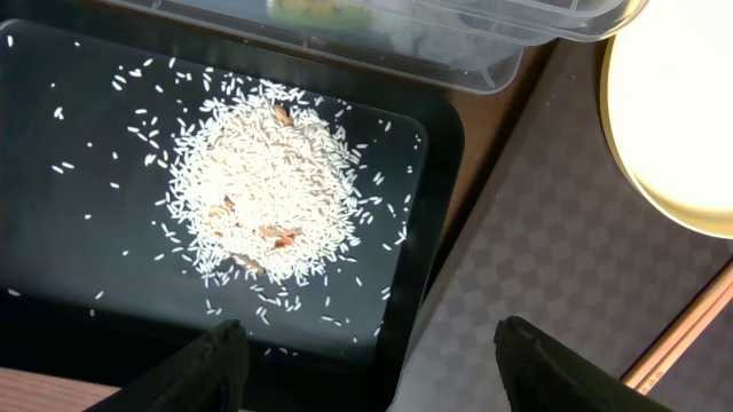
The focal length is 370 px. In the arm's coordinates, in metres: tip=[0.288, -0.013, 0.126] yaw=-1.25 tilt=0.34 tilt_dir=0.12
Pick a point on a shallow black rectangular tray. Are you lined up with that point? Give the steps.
Shallow black rectangular tray: pixel (100, 349)
Going straight down, the gripper lands at: (352, 234)
Gap right in the image ≈ -0.150 m
Gap up in the image ≈ -0.068 m
Image right, in the arm's axes = (cos(yaw), sin(yaw)) = (cos(-1.25), sin(-1.25)) = (0.315, -0.949)
Image up, in the arm's axes = (-sin(yaw), cos(yaw)) = (0.949, 0.315)
Move = gap right × image right + gap up × image up = -0.150 × (0.315, -0.949) + (-0.068) × (0.949, 0.315) = (-0.112, 0.121) m
Target = tip + move = (0.288, -0.013) + (-0.112, 0.121) = (0.176, 0.108) m
Distance to move = √((-0.112)² + 0.121²) = 0.165 m
Lined up (within 0.02 m)? 0.165 ≥ 0.02, so no
